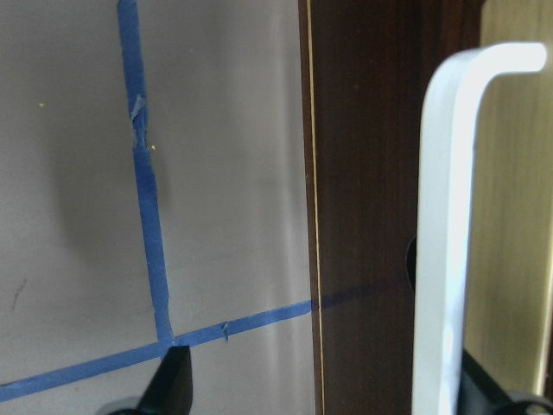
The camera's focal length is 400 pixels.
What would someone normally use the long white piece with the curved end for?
pulling something open

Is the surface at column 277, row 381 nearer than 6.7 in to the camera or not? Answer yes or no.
No

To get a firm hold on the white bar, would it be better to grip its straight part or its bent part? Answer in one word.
straight

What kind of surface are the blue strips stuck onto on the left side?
a flat grey surface

